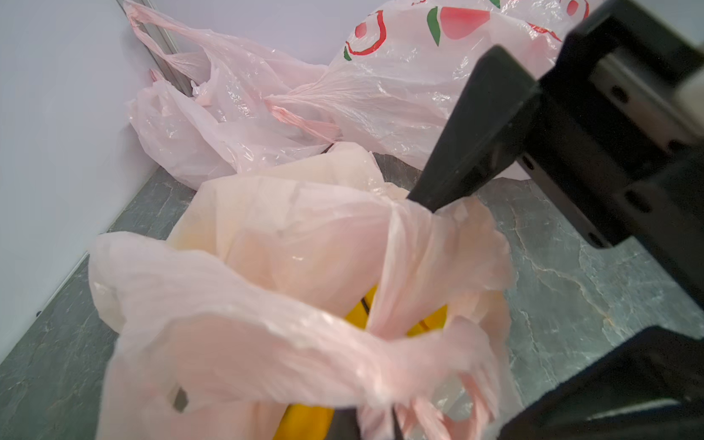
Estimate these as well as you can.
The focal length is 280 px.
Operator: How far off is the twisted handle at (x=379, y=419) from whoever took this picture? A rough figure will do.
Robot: Roughly 3 in
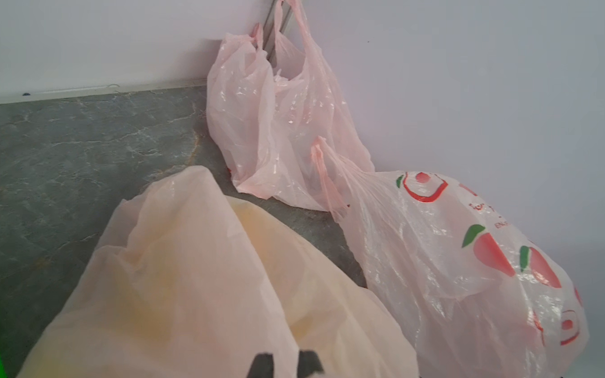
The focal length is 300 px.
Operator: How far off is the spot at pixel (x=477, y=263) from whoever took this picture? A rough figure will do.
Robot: Roughly 14 in
